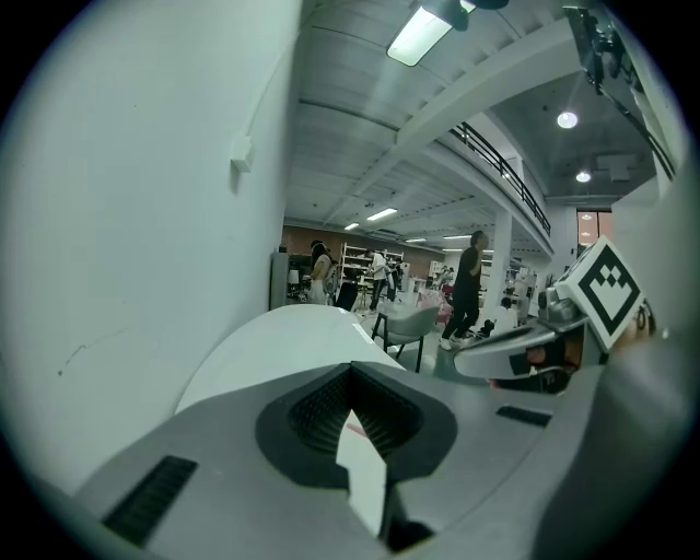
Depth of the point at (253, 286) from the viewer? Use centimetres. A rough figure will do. approximately 84 cm
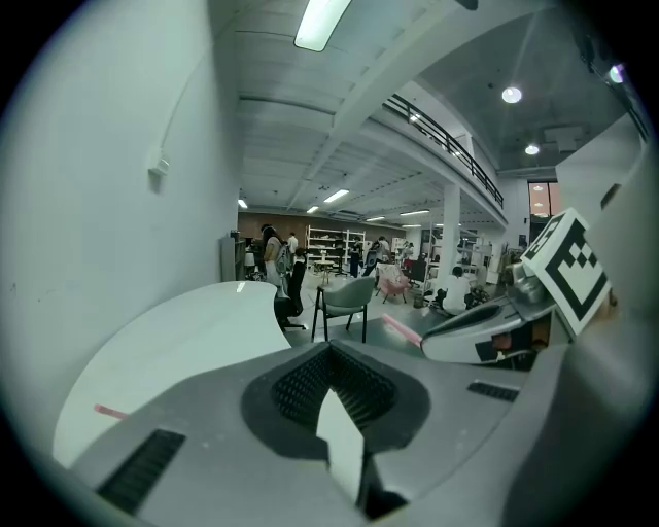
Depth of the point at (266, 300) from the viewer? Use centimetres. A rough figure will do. approximately 69 cm
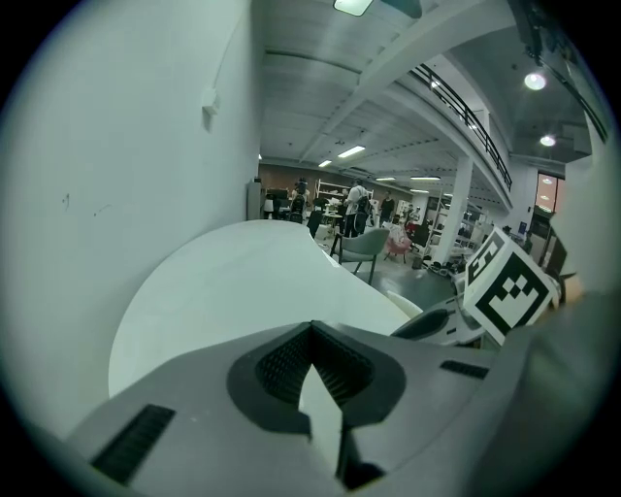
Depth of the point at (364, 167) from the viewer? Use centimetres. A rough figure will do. approximately 465 cm
